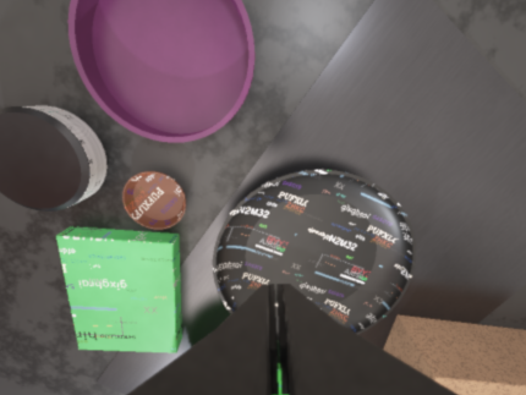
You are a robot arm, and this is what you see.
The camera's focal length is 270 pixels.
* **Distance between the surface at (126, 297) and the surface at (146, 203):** 10 centimeters
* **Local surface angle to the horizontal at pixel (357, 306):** 28 deg
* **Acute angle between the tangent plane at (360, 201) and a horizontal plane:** 23 deg
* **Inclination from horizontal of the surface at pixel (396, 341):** 90 deg
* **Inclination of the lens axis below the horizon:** 71 deg
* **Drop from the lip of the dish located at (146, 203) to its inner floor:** 1 centimeter
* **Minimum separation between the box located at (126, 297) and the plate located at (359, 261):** 4 centimeters
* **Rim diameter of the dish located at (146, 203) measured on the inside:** 5 centimeters
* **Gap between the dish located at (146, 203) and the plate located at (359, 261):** 4 centimeters
